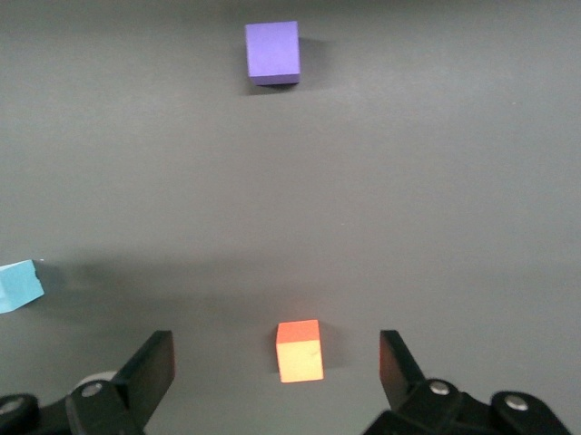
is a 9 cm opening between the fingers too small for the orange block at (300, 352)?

No

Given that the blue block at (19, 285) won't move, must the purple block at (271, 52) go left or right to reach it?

Left

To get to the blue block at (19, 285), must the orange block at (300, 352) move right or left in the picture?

Left

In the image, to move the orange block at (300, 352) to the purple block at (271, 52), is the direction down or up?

Up

